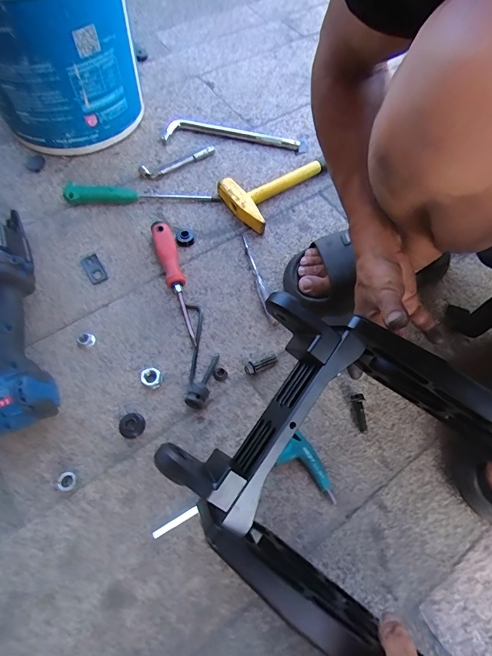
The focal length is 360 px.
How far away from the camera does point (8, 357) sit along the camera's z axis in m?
0.409

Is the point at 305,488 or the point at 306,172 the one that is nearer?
the point at 305,488

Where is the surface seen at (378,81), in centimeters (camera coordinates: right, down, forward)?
(13.3, -24.7, 35.9)

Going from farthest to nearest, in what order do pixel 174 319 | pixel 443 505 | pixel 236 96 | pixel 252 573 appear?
pixel 236 96
pixel 174 319
pixel 443 505
pixel 252 573

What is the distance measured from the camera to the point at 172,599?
1.204 ft

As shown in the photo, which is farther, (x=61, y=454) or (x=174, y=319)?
(x=174, y=319)

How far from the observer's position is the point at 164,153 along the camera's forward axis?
649 millimetres

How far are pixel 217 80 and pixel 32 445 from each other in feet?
2.454

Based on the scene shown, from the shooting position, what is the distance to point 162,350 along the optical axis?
486 mm

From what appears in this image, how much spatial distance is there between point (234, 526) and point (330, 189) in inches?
21.34

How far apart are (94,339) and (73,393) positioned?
0.250 feet

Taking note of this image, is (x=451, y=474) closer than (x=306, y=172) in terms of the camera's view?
Yes

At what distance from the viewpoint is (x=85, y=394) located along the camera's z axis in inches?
17.84

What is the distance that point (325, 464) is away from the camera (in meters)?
0.431

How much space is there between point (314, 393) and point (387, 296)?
121 millimetres

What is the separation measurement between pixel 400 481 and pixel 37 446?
1.419 ft

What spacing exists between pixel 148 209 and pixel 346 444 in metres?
0.472

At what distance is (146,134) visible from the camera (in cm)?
66.5

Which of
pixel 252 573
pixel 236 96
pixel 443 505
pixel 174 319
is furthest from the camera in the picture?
pixel 236 96

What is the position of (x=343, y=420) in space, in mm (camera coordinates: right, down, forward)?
(125, 118, 456)

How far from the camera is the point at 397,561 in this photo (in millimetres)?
389

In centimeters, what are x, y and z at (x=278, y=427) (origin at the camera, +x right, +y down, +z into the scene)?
(3.0, 9.2, 33.1)

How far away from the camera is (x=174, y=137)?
0.659 meters
